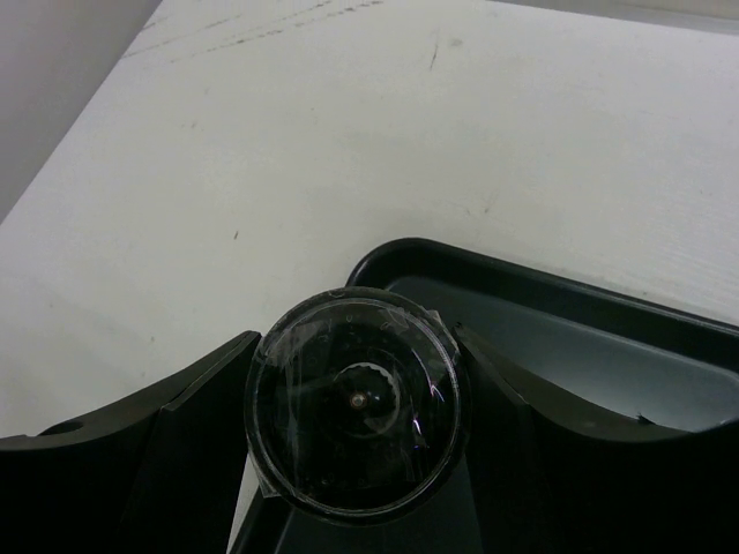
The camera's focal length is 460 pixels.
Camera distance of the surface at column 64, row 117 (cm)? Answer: 42.1 cm.
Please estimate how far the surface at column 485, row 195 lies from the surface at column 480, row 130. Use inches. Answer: ~2.0 in
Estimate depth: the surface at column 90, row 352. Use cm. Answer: 31.8 cm from the camera.
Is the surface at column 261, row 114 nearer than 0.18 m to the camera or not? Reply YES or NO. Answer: NO
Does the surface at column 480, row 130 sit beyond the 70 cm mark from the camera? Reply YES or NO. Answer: NO
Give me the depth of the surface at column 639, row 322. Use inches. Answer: It's roughly 9.2 in from the lens.
